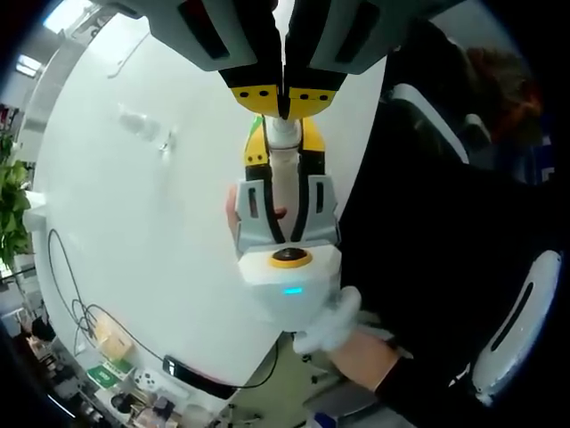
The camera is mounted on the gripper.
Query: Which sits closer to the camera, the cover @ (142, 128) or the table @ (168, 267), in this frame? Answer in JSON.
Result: {"value": "cover"}
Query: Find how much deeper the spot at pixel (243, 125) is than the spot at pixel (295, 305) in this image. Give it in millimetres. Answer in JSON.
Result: {"value_mm": 144}
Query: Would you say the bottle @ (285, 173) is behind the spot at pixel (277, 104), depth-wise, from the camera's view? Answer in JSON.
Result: {"value": true}
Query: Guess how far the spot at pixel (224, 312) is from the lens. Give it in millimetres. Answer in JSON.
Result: {"value_mm": 248}
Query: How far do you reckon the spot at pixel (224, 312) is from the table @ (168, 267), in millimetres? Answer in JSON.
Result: {"value_mm": 111}
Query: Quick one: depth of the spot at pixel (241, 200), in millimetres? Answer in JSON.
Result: {"value_mm": 164}
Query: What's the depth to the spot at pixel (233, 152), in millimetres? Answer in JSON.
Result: {"value_mm": 241}
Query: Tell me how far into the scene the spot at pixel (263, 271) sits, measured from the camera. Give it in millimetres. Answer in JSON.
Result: {"value_mm": 105}
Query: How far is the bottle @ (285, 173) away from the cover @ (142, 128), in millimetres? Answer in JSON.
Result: {"value_mm": 197}
